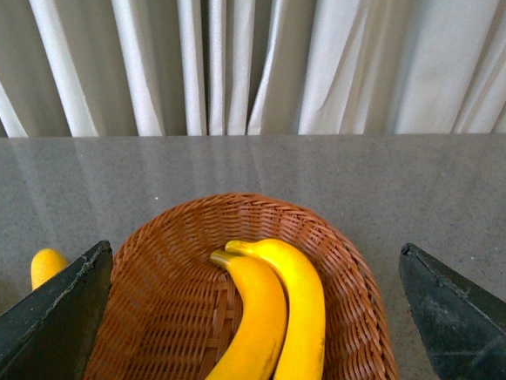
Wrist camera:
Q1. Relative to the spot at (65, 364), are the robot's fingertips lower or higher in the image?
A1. higher

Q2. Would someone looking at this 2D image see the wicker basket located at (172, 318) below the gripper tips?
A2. yes

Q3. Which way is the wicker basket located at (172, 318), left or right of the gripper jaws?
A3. left

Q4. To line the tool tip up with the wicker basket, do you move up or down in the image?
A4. down

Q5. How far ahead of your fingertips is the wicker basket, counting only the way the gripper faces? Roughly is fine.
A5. around 0.14 m

